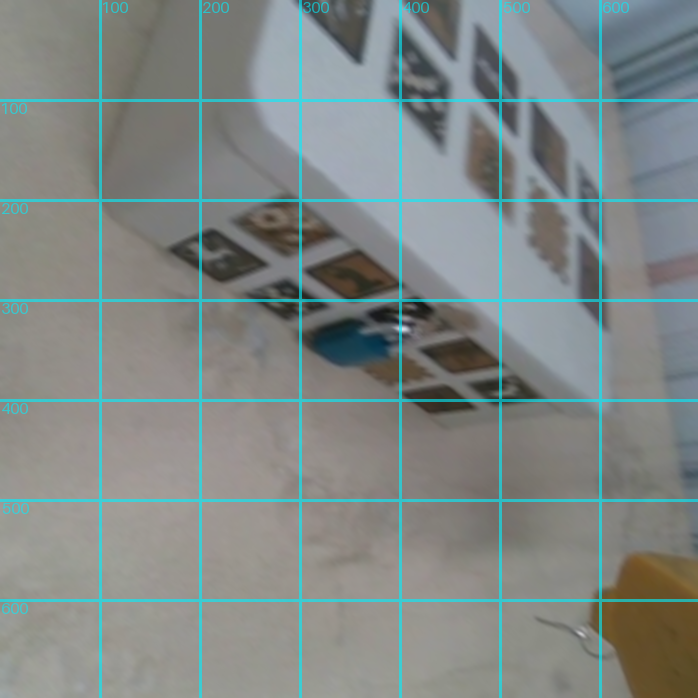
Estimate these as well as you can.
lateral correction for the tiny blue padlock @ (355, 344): right
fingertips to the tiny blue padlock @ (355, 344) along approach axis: 18.3 cm
